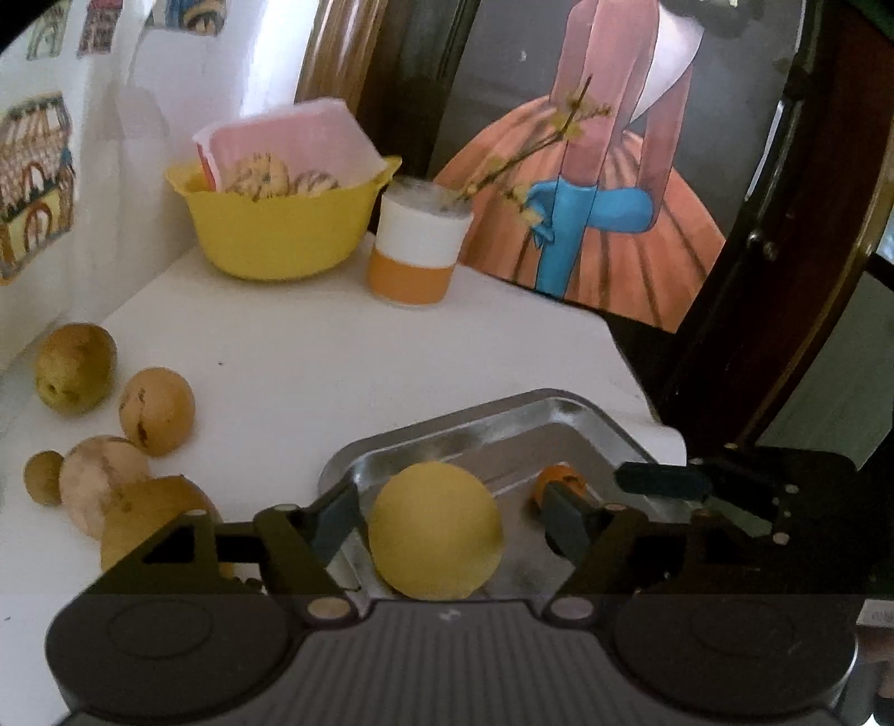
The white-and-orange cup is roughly 0.08 metres across.
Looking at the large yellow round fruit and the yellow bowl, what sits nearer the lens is the large yellow round fruit.
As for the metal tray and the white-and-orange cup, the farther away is the white-and-orange cup.
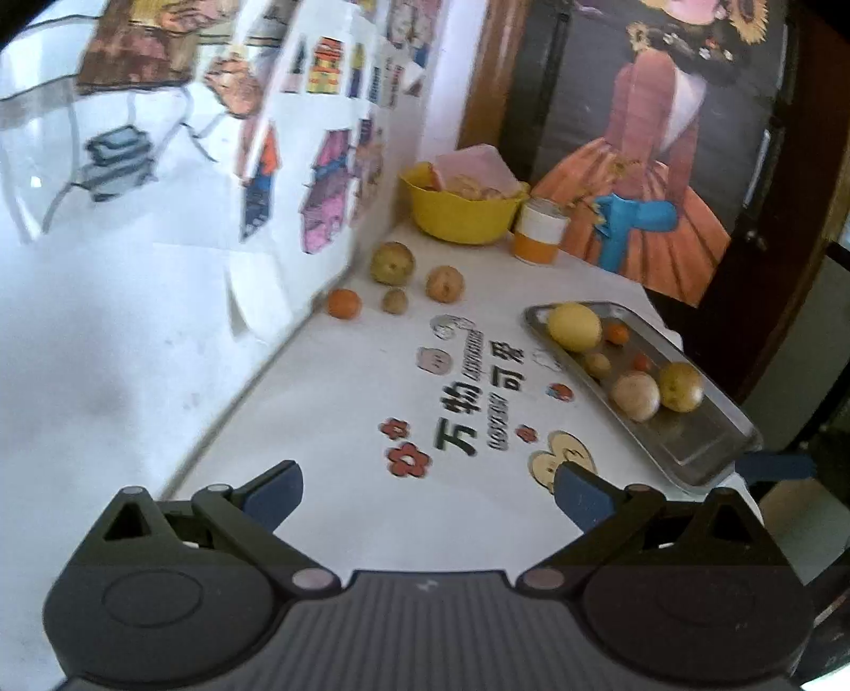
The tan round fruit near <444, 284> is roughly 0.05 metres across.
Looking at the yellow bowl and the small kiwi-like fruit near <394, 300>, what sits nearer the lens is the small kiwi-like fruit.
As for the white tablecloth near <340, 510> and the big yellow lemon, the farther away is the big yellow lemon.
